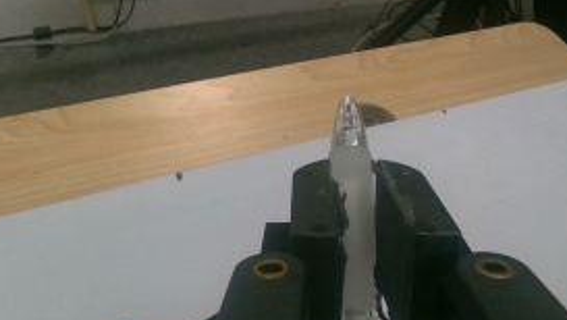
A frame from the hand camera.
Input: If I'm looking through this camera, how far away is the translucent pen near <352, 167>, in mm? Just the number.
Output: 101
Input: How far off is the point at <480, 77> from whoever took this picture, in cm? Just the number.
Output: 40.1
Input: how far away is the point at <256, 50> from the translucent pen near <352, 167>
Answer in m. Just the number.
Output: 1.408
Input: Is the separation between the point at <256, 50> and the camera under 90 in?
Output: Yes.
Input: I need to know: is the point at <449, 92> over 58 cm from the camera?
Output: No.
